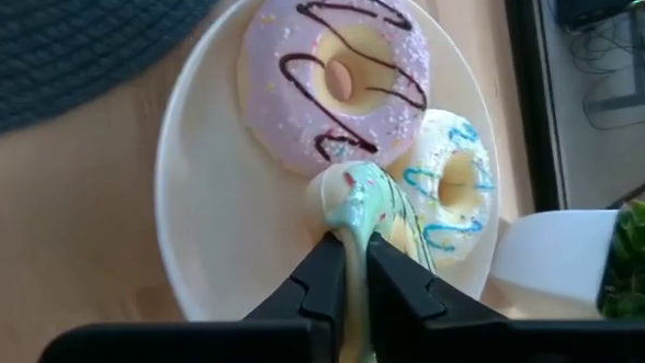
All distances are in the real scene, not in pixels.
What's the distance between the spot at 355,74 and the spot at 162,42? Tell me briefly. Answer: Approximately 7.2cm.
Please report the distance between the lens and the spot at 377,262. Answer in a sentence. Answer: The camera is 8.3cm from the spot at 377,262.
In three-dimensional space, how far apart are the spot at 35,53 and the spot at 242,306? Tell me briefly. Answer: Roughly 10.9cm.
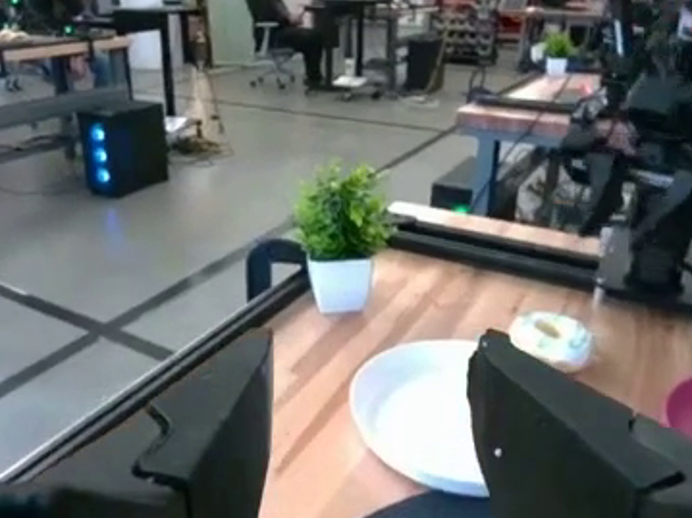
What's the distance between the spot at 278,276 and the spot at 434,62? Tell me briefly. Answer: Approximately 482.9cm.
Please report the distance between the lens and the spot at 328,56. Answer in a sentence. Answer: The camera is 549.6cm from the spot at 328,56.
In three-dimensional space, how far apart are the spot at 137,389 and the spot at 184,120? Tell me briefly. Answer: Roughly 430.5cm.
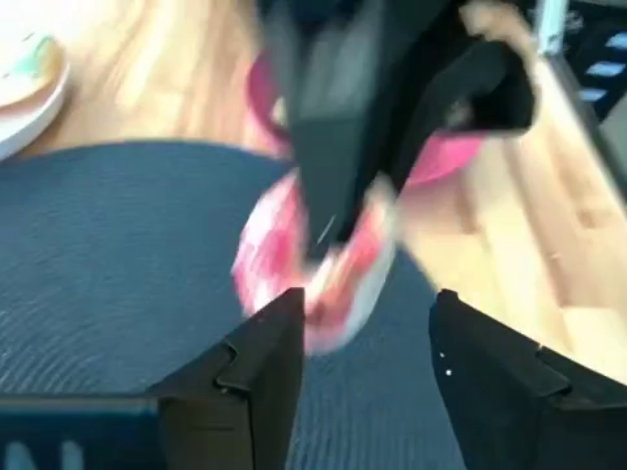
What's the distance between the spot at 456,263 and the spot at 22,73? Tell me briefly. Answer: Approximately 33.1cm.
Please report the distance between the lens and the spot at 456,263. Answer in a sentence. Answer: The camera is 29.4cm from the spot at 456,263.
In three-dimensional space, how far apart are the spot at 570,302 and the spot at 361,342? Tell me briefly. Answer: Roughly 15.7cm.
